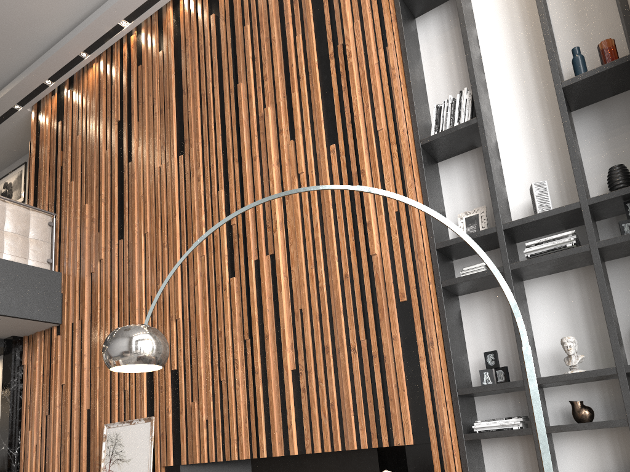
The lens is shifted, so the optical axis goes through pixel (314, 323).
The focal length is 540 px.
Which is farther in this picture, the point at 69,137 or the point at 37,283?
the point at 69,137

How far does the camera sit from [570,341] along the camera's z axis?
3.27m

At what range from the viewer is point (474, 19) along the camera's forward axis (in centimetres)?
420

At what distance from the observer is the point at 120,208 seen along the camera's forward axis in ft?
18.7

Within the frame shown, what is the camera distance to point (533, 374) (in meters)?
2.37

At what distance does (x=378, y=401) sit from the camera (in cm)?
366

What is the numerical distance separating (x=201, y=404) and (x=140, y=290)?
144cm

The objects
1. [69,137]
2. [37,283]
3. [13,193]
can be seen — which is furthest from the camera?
[13,193]

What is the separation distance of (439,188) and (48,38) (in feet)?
16.8

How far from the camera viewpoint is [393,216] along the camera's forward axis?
12.5 ft

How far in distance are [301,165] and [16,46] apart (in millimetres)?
4431

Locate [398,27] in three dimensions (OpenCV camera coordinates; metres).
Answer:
(0.66, -2.32, 4.21)

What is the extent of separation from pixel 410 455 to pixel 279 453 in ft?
3.47

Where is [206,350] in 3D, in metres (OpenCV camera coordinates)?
(-0.94, 0.23, 4.66)

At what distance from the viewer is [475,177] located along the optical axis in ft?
13.2

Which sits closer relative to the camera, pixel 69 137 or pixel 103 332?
pixel 103 332

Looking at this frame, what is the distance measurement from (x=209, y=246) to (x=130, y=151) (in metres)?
1.80

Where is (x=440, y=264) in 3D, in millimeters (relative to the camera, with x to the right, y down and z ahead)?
(877, -414, 3772)

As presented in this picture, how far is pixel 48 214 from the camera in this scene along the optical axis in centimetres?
631

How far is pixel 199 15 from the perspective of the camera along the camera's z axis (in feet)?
17.7

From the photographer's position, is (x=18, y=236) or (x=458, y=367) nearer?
(x=458, y=367)

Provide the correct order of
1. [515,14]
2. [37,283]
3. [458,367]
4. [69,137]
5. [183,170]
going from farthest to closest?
1. [69,137]
2. [37,283]
3. [183,170]
4. [515,14]
5. [458,367]

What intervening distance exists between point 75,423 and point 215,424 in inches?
77.6
